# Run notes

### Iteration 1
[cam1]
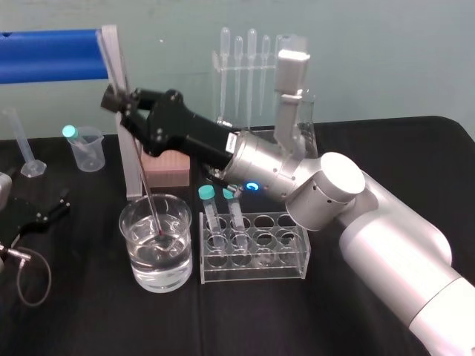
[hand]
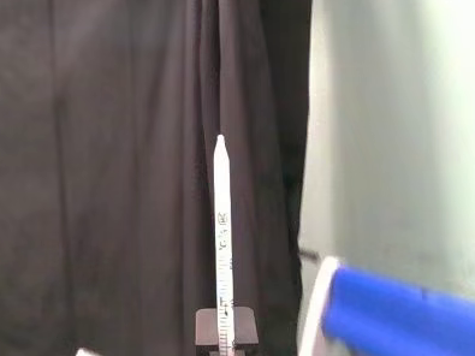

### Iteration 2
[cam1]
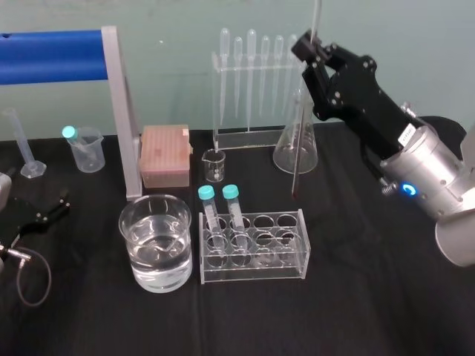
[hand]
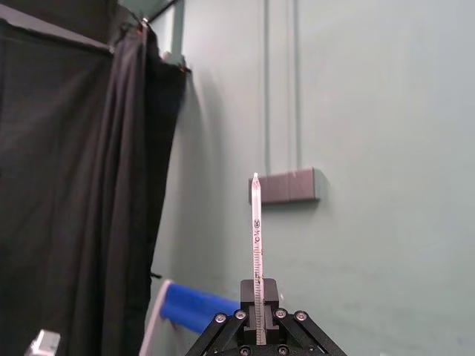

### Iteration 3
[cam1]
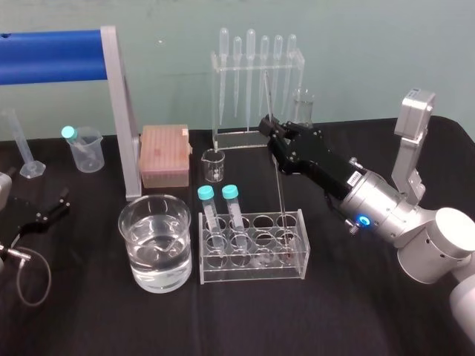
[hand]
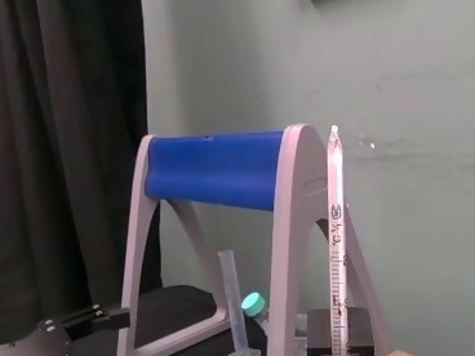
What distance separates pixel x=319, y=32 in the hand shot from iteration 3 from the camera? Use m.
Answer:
0.892 m
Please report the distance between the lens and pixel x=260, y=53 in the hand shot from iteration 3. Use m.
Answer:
1.052 m
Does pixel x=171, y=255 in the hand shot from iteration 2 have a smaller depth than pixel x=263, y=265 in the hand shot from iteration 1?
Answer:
No
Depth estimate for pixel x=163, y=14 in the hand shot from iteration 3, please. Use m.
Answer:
1.362 m
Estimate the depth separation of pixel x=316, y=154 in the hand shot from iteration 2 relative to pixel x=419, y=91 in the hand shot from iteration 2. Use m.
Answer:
0.189 m
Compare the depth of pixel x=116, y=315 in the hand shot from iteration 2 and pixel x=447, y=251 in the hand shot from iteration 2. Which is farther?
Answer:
Pixel x=116, y=315 in the hand shot from iteration 2
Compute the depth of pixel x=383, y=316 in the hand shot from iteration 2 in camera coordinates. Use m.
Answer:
0.669 m
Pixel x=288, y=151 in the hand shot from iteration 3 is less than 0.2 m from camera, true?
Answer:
No
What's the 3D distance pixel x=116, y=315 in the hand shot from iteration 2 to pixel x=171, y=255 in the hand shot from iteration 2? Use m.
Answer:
0.484 m
